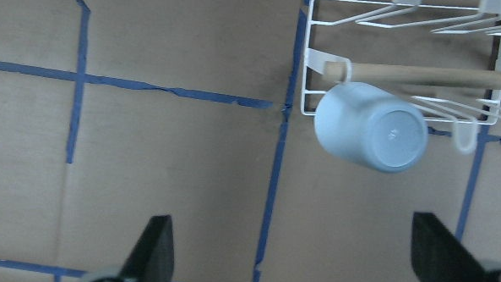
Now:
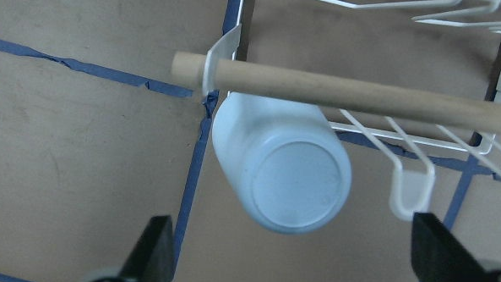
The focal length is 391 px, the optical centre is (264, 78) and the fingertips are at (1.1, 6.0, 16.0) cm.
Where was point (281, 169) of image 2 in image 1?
[385, 129]
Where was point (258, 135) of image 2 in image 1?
[368, 110]
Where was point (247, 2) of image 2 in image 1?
[312, 31]
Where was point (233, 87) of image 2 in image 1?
[362, 79]
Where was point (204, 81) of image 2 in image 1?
[348, 76]
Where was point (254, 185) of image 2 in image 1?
[371, 142]
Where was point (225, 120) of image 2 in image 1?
[329, 111]
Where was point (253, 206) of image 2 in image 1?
[372, 155]
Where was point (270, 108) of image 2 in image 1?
[367, 95]
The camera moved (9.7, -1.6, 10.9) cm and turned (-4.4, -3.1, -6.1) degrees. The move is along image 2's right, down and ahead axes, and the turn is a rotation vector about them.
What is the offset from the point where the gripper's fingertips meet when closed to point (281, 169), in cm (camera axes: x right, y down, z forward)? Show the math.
Match in image 1: (385, 129)
Lens distortion: small
With the camera's turn undone = (385, 129) rotated by (4.4, 3.1, 6.1) degrees = (403, 113)
Parallax in x = 403 − 281 = 122 px
Pixels from centre = 403 − 264 = 139 px
Depth = (focal length × move right − pixels from centre × move ahead) / parallax = (391 × 9.7 − 139 × 10.9) / 122 = (3792.7 − 1515.1) / 122 = 2277.6 / 122 = 18.7 cm
Right of the camera = (x − centre x) × depth / focal length = (281 − 264) × 18.7 / 391 = 0.8 cm
Down from the camera = (y − centre y) × depth / focal length = (169 − 78) × 18.7 / 391 = 4.4 cm
Offset = (right, down, depth) − fingertips = (0.8, 4.4, 18.7) − (1.1, 6.0, 16.0) = (-0.3, -1.6, 2.7) cm
Between the fingers? no
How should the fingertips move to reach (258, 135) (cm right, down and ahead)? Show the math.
Match in image 1: (368, 110)
Lens distortion: small
With the camera's turn undone = (368, 110) rotated by (4.4, 3.1, 6.1) degrees = (388, 92)
Parallax in x = 388 − 258 = 130 px
Pixels from centre = 388 − 264 = 124 px
Depth = (focal length × move right − pixels from centre × move ahead) / parallax = (391 × 9.7 − 124 × 10.9) / 130 = (3792.7 − 1351.6) / 130 = 2441.1 / 130 = 18.8 cm
Right of the camera = (x − centre x) × depth / focal length = (258 − 264) × 18.8 / 391 = -0.3 cm
Down from the camera = (y − centre y) × depth / focal length = (135 − 78) × 18.8 / 391 = 2.7 cm
Offset = (right, down, depth) − fingertips = (-0.3, 2.7, 18.8) − (1.1, 6.0, 16.0) = (-1.4, -3.3, 2.8) cm
Between the fingers? no
